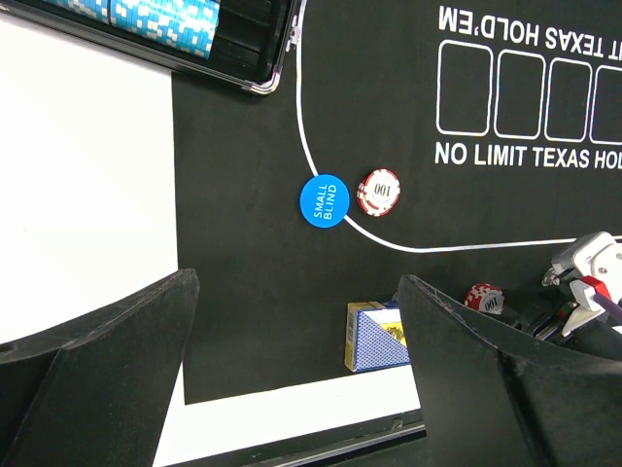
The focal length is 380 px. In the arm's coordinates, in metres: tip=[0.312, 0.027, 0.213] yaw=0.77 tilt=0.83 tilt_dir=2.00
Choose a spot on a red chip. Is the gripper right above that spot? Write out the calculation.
Red chip: at (379, 192)
Going straight down, the gripper lands at: (227, 231)
Error right in the image ≈ 0.147 m
Error up in the image ≈ 0.035 m
Image right, in the arm's axes = (cos(yaw), sin(yaw)) = (cos(0.77), sin(0.77)) = (0.718, 0.696)
Image up, in the arm's axes = (-sin(yaw), cos(yaw)) = (-0.696, 0.718)
Move = error right * image right + error up * image up = 0.147 * (0.718, 0.696) + 0.035 * (-0.696, 0.718) = (0.081, 0.127) m
Goal = tip + move = (0.312, 0.027) + (0.081, 0.127) = (0.393, 0.154) m
Distance to move = sqrt(0.081^2 + 0.127^2) = 0.151 m
Lined up (within 0.02 m)? 0.151 >= 0.02, so no
